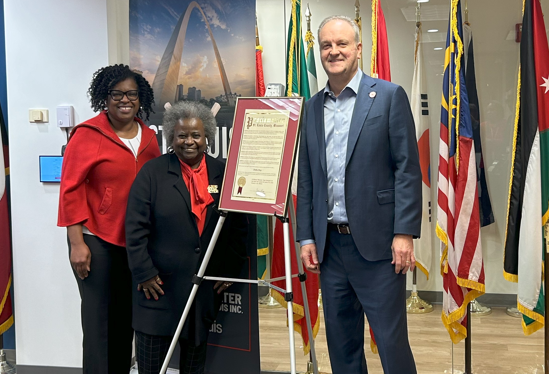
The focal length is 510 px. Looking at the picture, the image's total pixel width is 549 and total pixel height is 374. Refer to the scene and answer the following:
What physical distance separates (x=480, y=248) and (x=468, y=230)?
114mm

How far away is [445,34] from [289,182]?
1358 mm

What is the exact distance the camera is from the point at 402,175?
195 centimetres

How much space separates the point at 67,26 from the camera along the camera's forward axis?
292 cm

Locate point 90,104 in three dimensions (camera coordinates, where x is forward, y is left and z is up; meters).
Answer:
(2.92, 1.04, 0.47)

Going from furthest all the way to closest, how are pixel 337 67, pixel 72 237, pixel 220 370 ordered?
1. pixel 220 370
2. pixel 72 237
3. pixel 337 67

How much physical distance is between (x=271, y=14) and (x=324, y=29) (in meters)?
1.07

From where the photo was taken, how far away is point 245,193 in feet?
7.24

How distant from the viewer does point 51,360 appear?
306cm

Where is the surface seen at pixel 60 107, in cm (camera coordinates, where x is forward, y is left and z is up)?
(293, 122, 45)

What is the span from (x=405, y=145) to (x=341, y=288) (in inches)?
25.2

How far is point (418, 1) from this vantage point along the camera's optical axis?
2.81 metres

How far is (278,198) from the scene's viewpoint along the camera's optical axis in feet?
7.02

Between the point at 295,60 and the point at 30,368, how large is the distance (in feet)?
7.88

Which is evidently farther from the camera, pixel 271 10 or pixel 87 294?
pixel 271 10

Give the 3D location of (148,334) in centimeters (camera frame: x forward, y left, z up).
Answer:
(238, 58, -68)

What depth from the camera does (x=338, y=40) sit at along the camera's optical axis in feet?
6.51

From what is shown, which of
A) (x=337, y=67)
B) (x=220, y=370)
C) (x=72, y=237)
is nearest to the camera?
(x=337, y=67)

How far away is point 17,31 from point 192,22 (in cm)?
102

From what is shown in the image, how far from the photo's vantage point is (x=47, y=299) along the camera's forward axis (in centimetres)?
304

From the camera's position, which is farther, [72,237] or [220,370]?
[220,370]

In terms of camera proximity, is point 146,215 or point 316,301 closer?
point 146,215

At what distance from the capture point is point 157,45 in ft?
9.50
